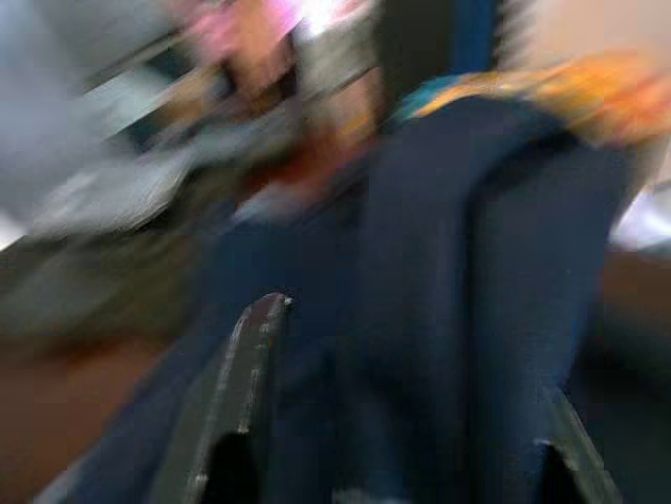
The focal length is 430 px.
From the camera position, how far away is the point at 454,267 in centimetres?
8.1

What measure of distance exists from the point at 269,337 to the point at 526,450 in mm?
49

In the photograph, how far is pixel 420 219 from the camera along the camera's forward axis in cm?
8.7

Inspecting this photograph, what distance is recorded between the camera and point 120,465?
14.3 centimetres

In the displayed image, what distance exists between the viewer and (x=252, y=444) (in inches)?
2.62

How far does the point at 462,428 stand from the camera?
7.6 cm

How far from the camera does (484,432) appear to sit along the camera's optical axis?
7.3 centimetres

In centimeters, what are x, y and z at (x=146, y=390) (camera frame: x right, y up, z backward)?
(-8.1, -5.8, -17.6)

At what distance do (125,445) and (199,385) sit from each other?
0.102 m

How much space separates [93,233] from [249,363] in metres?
0.412

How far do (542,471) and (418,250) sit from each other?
43 mm

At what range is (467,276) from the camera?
0.082 metres

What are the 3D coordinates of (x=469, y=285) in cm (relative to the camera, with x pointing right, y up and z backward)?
(2.5, -0.7, -8.1)

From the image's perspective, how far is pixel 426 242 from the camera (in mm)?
84

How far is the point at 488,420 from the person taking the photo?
0.238ft

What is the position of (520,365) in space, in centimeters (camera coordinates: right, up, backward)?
(3.1, -2.0, -7.2)

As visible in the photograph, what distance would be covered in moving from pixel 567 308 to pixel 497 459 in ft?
0.099

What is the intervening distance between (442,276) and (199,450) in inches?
1.97
